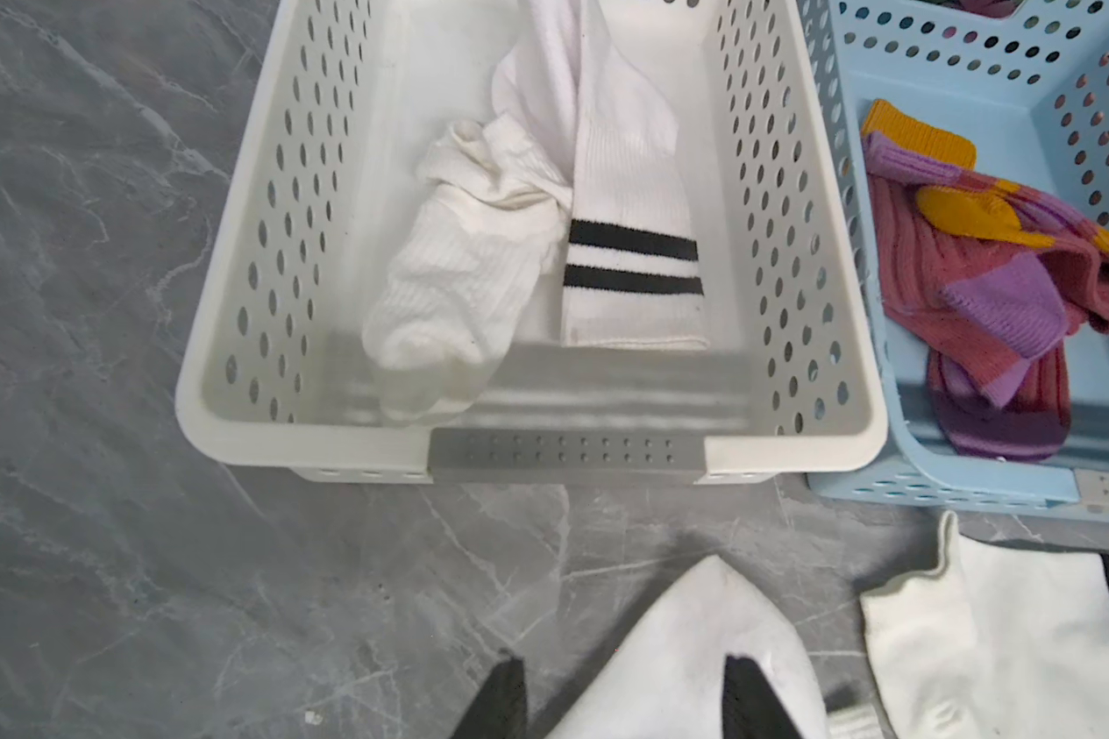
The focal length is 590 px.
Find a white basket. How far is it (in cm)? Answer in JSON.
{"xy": [396, 13], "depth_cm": 32.5}
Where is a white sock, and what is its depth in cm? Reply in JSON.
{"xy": [1027, 652], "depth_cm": 25.8}
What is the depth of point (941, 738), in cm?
23.5
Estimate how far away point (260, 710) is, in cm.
19.7
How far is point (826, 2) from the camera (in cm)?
29.4
